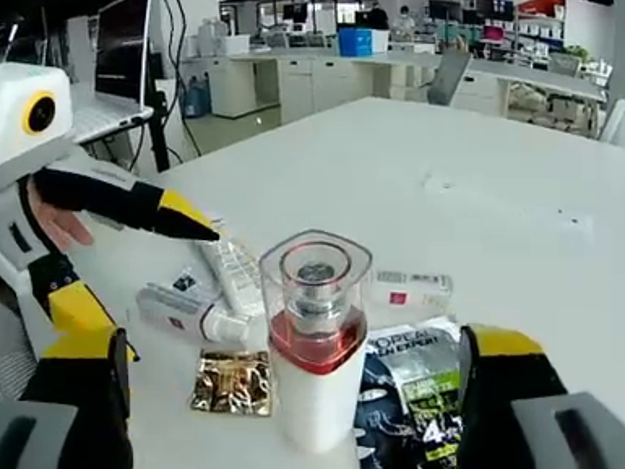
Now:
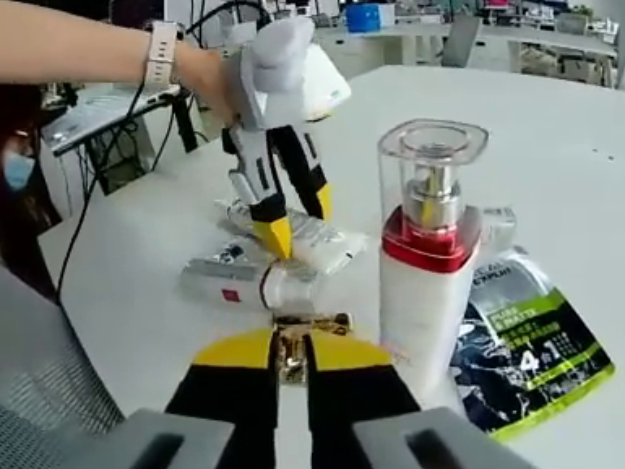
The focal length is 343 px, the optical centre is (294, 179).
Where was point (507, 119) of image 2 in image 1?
[474, 171]
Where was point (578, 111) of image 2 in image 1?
[552, 165]
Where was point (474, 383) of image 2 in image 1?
[375, 446]
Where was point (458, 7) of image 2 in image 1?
[454, 37]
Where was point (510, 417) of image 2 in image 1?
out of view
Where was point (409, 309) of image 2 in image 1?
[295, 390]
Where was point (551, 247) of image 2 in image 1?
[486, 319]
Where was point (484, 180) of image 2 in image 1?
[435, 240]
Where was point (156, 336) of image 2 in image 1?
hidden
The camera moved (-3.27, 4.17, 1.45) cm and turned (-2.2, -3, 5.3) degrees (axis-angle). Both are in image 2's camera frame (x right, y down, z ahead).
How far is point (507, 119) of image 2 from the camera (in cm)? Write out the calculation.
In image 1: (474, 171)
Lens distortion: too large to triangulate
Depth by eye: about 54.9 cm
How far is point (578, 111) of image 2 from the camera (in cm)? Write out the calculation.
In image 1: (552, 165)
Lens distortion: too large to triangulate
Depth by eye: about 53.9 cm
